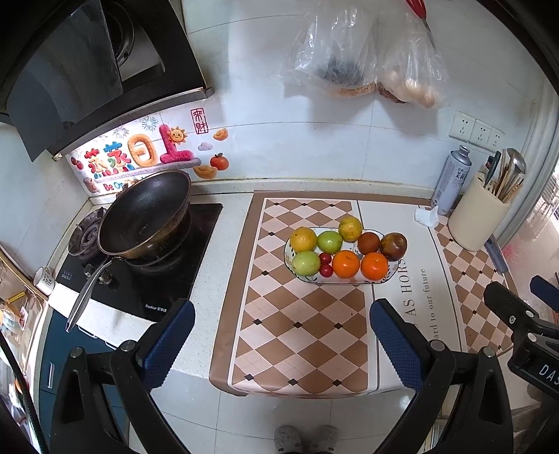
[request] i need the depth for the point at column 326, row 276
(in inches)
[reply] 18.4
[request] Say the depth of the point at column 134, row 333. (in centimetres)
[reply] 40.1
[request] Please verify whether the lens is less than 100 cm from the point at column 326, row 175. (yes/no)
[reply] yes
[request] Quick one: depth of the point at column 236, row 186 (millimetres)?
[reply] 688
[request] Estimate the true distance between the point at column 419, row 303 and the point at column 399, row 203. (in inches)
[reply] 13.8
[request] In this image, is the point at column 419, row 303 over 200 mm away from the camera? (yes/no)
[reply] yes
